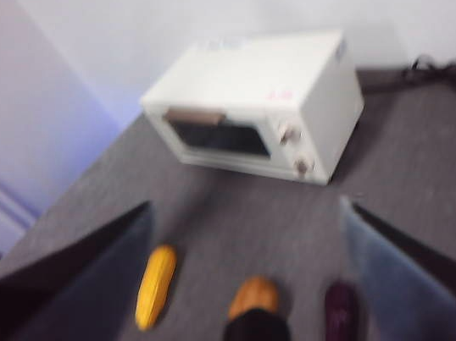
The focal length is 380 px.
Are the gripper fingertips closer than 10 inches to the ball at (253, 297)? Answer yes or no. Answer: No.
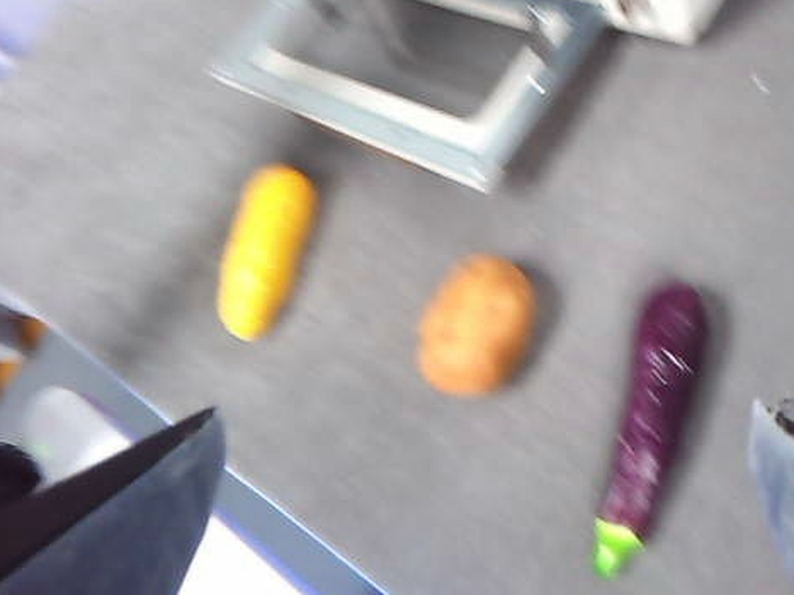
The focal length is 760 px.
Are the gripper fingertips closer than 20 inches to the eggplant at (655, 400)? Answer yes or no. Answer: Yes.
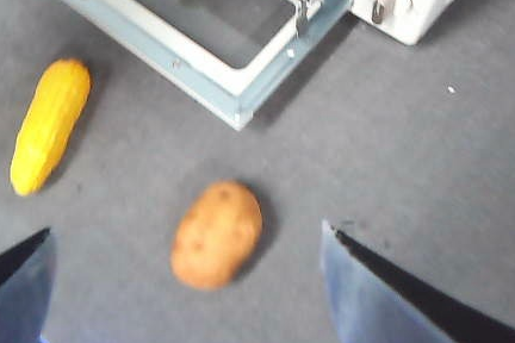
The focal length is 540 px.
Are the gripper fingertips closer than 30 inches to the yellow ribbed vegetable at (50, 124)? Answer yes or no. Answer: Yes.
